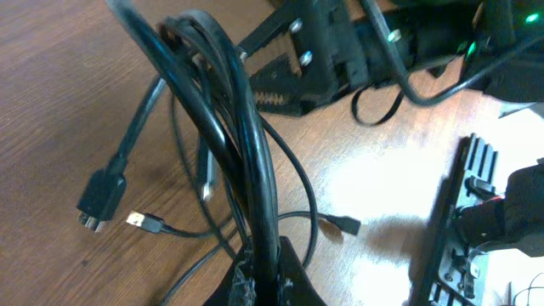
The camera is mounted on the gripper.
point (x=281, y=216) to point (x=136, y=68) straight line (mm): 292
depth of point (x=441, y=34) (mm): 211
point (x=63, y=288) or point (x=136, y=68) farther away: point (x=136, y=68)
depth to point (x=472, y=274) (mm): 373
